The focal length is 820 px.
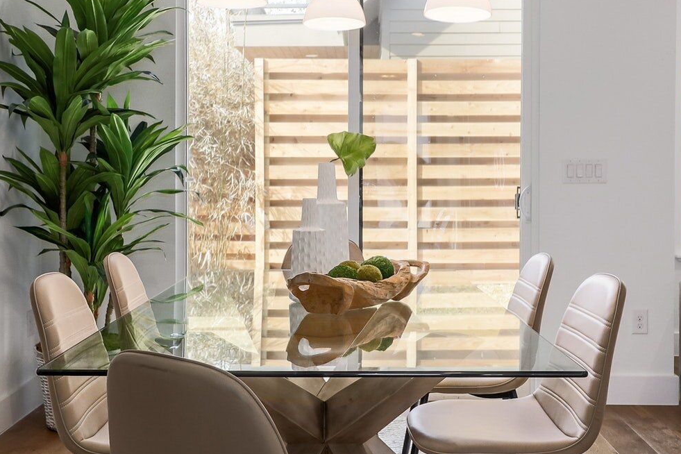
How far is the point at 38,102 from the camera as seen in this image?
10.7 feet

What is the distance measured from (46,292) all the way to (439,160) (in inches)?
97.6

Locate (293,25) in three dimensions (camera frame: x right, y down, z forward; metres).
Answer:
(-0.24, -1.00, 4.03)

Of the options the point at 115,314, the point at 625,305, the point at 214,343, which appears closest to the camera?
the point at 214,343

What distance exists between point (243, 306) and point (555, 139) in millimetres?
2260

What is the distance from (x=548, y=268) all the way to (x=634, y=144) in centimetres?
175

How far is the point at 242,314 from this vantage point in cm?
212

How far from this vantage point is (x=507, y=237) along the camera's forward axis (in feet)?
13.5

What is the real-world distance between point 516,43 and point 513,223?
2.93ft

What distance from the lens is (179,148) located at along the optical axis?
400 cm

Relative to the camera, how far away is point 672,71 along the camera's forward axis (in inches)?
155

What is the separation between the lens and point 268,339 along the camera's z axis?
179 centimetres

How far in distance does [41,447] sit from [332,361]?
2.15 metres

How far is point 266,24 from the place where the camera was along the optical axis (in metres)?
4.01

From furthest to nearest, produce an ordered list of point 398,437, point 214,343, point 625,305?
point 625,305 > point 398,437 > point 214,343

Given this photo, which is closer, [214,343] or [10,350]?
[214,343]

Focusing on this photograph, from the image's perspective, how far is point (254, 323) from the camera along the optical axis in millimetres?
1979

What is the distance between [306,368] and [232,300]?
0.85 metres

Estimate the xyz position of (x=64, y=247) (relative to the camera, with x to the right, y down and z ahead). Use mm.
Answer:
(-1156, 84, 3432)

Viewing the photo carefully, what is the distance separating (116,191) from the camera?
3.41m

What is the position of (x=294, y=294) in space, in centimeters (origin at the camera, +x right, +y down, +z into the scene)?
(-11, 16, 204)

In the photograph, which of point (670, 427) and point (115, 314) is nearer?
point (115, 314)
